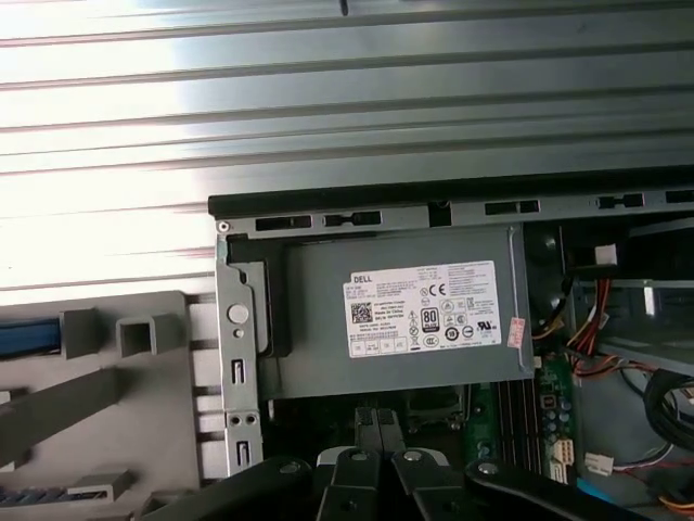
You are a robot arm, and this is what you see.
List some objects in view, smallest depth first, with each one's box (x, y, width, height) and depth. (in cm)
gray power supply unit: [217, 208, 317, 191]; 21.6 cm
blue plastic part: [0, 319, 61, 39]; 31.3 cm
green circuit board: [463, 356, 113, 120]; 35.6 cm

